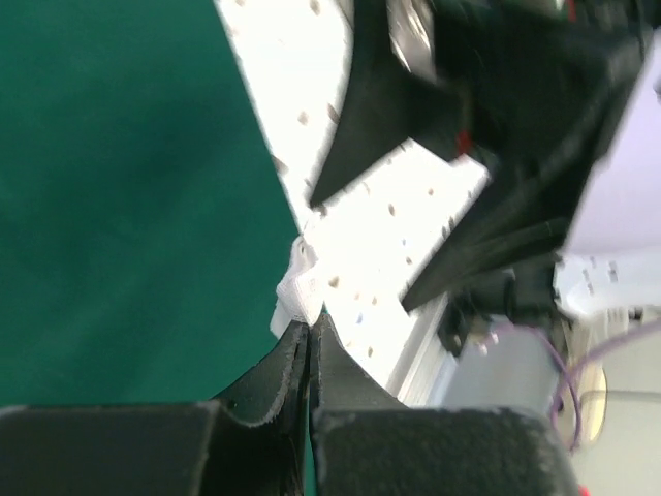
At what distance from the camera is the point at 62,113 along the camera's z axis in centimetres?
23.3

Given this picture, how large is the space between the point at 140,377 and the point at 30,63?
19.6 cm

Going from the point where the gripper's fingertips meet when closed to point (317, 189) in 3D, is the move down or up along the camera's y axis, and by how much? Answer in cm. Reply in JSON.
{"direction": "up", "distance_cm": 6.0}

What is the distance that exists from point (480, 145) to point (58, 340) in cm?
26.3

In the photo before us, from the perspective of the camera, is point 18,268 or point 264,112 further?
point 264,112

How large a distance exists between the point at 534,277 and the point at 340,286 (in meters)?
0.278

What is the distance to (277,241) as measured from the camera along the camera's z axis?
13.69 inches

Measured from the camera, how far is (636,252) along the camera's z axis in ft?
1.449

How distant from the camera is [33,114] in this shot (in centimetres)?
22.3

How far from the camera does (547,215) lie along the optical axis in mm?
175

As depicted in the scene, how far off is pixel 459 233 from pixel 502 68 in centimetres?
6.9

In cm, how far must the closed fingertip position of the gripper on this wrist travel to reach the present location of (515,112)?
12.0

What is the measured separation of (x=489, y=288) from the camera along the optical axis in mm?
568

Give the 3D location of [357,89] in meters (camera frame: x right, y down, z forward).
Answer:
(0.011, -0.084, 0.207)

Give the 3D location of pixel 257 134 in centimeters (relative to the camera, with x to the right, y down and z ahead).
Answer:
(-6.6, -9.7, 33.5)

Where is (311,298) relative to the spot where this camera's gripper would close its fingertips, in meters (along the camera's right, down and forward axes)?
(-0.001, -0.008, -0.010)

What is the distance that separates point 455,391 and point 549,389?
46.7cm

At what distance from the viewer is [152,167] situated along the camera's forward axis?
27.1 cm

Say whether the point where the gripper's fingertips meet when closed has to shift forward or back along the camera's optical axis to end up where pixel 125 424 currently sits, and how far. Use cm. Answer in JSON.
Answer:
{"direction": "back", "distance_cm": 11.6}

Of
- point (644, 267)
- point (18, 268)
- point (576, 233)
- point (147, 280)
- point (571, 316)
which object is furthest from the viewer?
point (576, 233)

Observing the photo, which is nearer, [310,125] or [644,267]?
[310,125]

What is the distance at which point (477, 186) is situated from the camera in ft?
2.187

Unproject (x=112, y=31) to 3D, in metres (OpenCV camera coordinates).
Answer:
(-0.143, -0.140, 0.253)

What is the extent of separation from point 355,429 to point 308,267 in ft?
0.380

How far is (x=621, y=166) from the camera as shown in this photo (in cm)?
65.7

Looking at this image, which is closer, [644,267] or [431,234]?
[644,267]

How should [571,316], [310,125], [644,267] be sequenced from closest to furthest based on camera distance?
[310,125] → [644,267] → [571,316]
